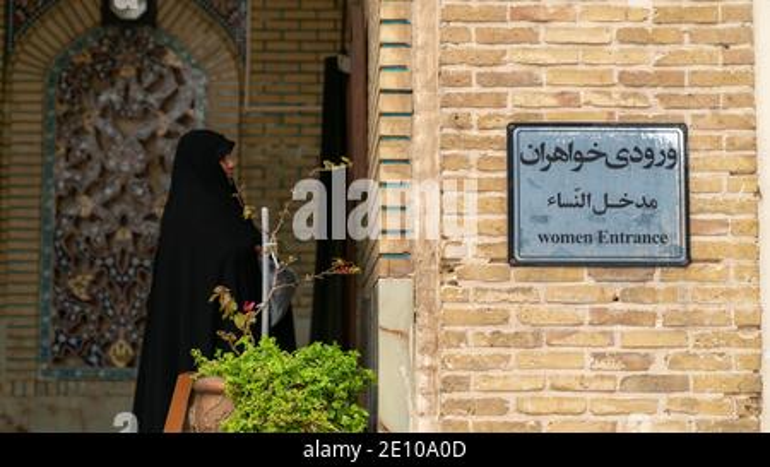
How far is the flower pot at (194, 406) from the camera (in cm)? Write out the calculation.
Opposite edges: (168, 408), (233, 407)
Actual size ≈ 20.6 cm
Apparent size = sqrt((233 - 168)^2 + (408 - 407)^2) = 65 px
Focal length ≈ 2530 px
Depth = focal length * actual size / apparent size = 2530 * 20.6 / 65 = 801.8 cm
